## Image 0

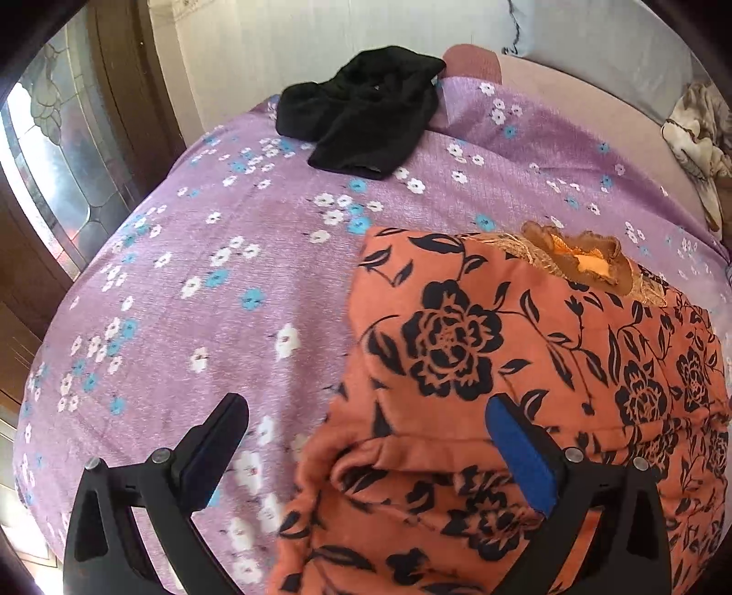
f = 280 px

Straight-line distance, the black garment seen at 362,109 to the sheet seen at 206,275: 29.8 cm.
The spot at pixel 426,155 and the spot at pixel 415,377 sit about 32.3 cm from each other.
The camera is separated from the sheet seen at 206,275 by 24.2 cm.
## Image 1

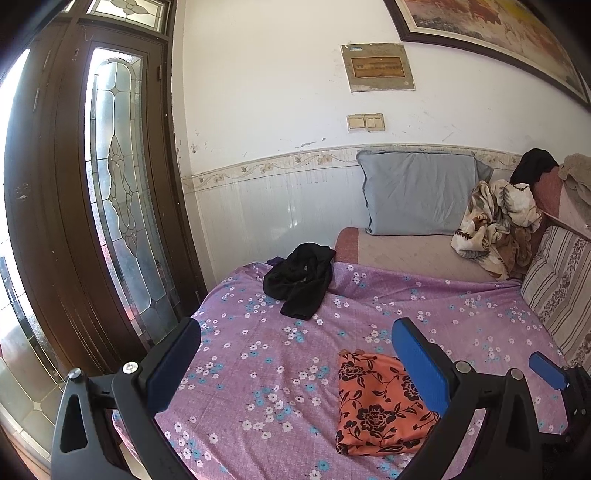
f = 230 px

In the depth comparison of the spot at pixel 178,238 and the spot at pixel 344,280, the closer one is the spot at pixel 344,280.
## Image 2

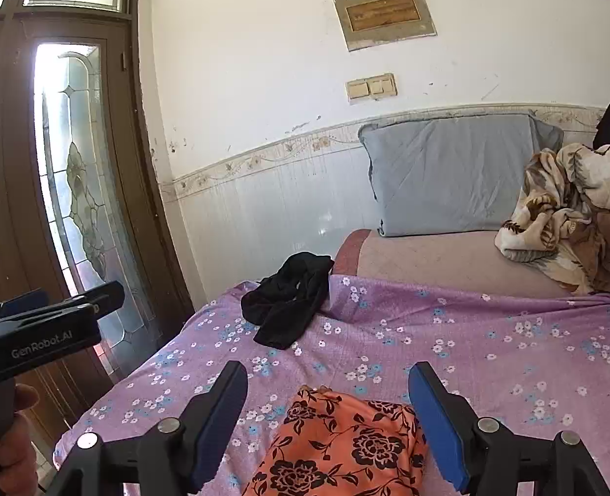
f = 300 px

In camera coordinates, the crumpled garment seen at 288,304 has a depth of 85.9 cm.
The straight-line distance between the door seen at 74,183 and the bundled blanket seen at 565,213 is 166.7 cm.
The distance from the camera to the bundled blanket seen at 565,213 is 57.7 cm.
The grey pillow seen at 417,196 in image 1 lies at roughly 83.3 cm from the camera.
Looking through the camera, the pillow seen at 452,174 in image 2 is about 80.4 cm away.
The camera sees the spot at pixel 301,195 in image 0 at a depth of 30.6 cm.
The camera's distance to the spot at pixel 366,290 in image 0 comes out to 18.6 cm.
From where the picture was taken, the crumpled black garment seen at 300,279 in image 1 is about 90.3 cm away.
